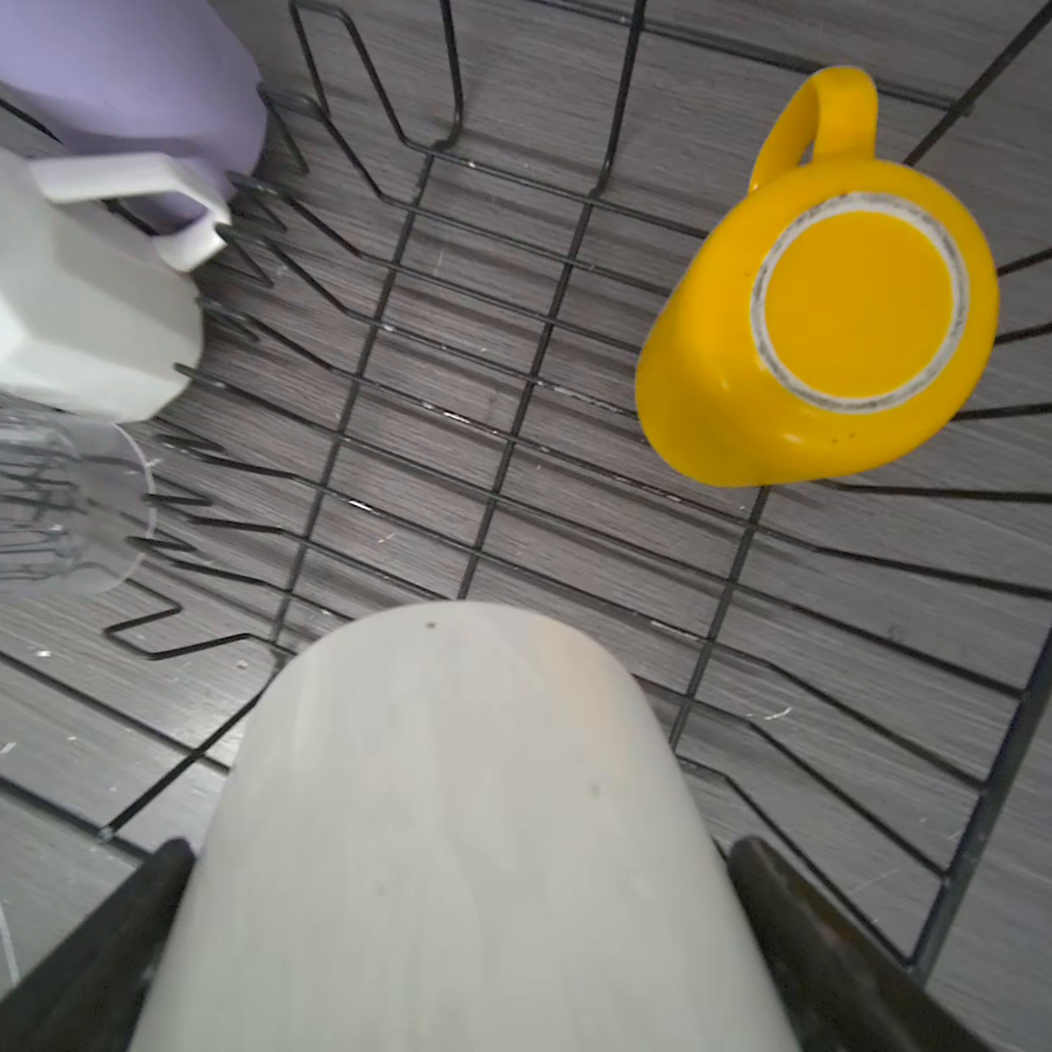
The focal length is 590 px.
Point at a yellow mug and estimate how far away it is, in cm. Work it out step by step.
Position in the image: (819, 341)
Edge pixels: (710, 234), (969, 393)
Apparent span = √((969 - 710)² + (393 - 234)²) = 304 px
Real span ≈ 7.6 cm
Depth = focal length × real span / apparent span = 590 × 7.6 / 304 = 14.8 cm
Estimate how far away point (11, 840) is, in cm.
33.6
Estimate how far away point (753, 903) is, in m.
0.087
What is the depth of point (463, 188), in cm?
27.9
